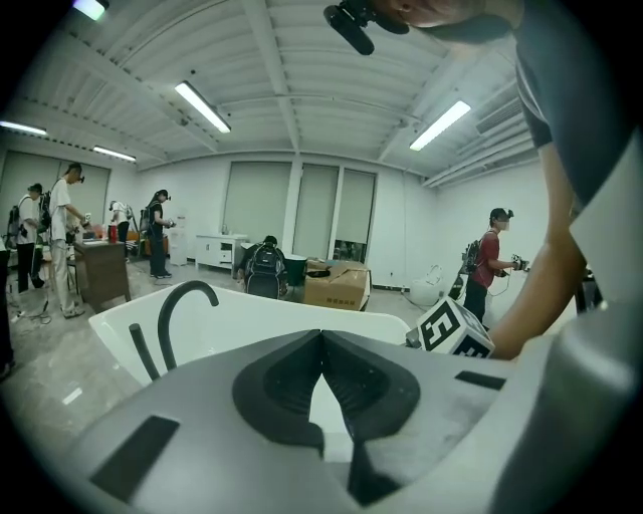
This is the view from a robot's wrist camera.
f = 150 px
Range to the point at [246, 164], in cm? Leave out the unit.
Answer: 310.3
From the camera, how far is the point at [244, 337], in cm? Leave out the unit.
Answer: 85.2
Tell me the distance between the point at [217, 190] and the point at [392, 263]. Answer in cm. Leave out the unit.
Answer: 453.2
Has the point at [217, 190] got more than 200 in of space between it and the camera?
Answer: no
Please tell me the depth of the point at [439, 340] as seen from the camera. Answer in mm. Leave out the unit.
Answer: 139
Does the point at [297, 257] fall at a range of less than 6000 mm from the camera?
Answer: yes
